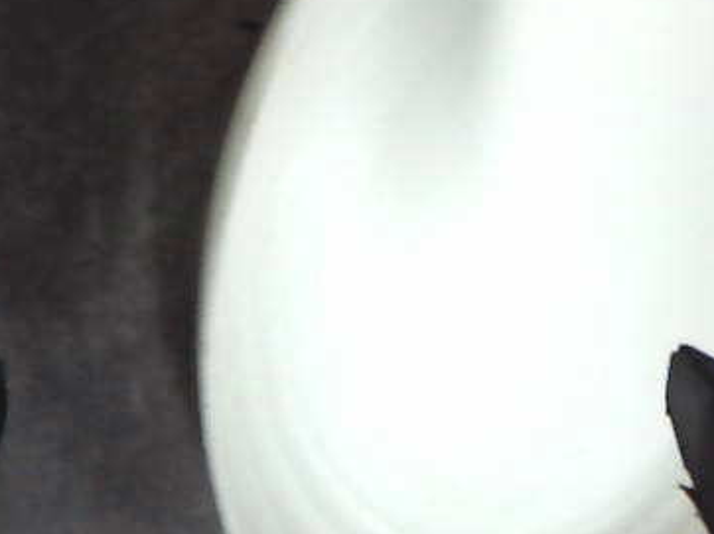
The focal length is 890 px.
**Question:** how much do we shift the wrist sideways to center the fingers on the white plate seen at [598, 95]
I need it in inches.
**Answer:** Roughly 2.2 inches right.

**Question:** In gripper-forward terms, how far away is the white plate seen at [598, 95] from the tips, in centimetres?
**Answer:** About 8.9 centimetres, forward only.

